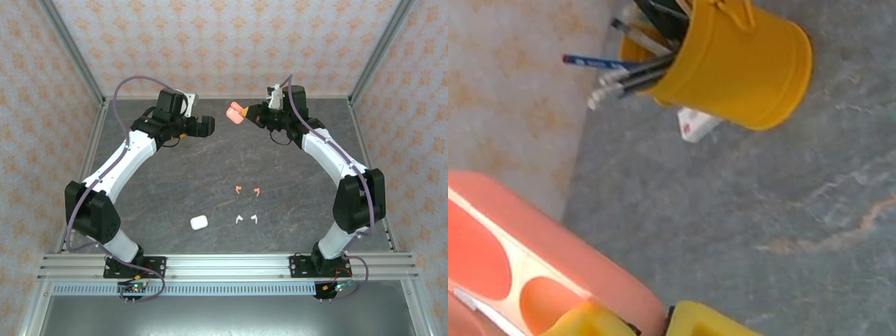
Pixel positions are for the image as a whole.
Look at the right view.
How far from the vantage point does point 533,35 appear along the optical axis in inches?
29.90

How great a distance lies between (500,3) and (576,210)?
0.295m

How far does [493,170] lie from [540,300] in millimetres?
688

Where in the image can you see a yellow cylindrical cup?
[740, 61]

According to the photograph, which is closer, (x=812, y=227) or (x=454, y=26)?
(x=812, y=227)

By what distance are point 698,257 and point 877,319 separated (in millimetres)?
178

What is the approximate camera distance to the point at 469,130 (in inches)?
28.59

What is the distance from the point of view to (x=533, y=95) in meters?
0.769

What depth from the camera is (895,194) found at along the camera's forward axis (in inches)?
13.67

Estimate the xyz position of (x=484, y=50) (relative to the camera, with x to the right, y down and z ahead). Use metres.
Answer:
(-0.248, -0.155, 0.725)

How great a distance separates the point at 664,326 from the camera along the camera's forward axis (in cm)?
8.4

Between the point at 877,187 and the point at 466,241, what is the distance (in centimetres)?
30.2

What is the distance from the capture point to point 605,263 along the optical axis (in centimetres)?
9.3

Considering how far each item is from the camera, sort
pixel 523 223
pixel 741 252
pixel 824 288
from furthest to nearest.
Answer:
pixel 741 252 > pixel 824 288 > pixel 523 223

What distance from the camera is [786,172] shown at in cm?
42.5

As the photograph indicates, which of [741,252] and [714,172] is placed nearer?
[741,252]

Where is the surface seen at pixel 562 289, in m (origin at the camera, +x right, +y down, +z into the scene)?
(-0.018, 0.019, 0.091)

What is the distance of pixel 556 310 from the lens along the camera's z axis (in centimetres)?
9.6
